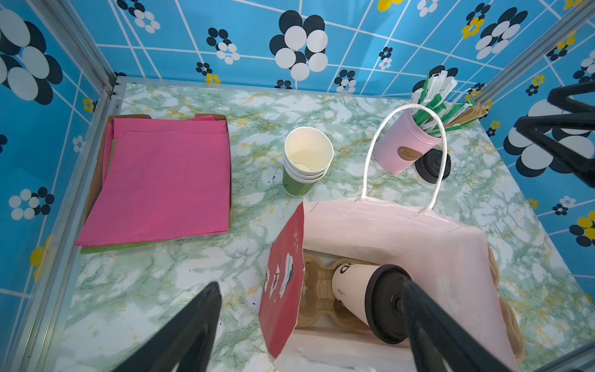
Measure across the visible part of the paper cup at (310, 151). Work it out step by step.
Real span ~ 8.9 cm
Edge pixels: (284, 148), (332, 154)
Apparent span = sqrt((332 - 284)**2 + (154 - 148)**2) = 48 px
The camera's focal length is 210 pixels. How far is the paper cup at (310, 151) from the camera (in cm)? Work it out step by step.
Depth = focal length * real span / apparent span = 210 * 8.9 / 48 = 38.9 cm
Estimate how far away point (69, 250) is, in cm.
35.4
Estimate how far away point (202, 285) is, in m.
0.364
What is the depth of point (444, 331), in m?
0.068
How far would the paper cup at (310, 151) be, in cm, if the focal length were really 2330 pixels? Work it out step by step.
Depth = focal length * real span / apparent span = 2330 * 8.9 / 48 = 432.0 cm
